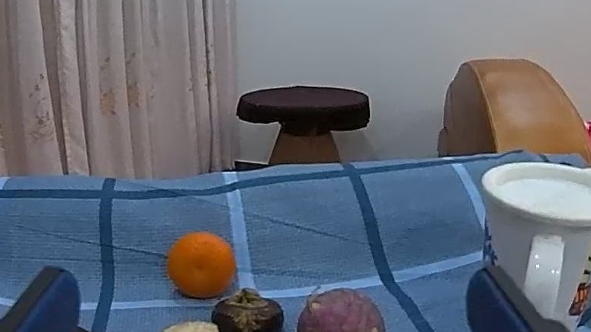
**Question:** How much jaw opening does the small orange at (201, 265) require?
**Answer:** 4.9cm

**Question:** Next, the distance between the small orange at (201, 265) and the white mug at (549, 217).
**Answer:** 22.3cm

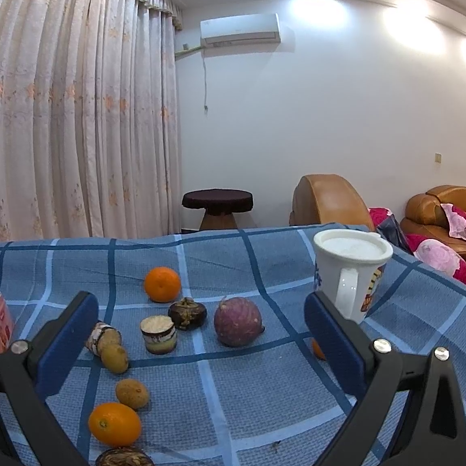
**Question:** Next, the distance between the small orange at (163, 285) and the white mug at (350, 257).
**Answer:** 22.2cm

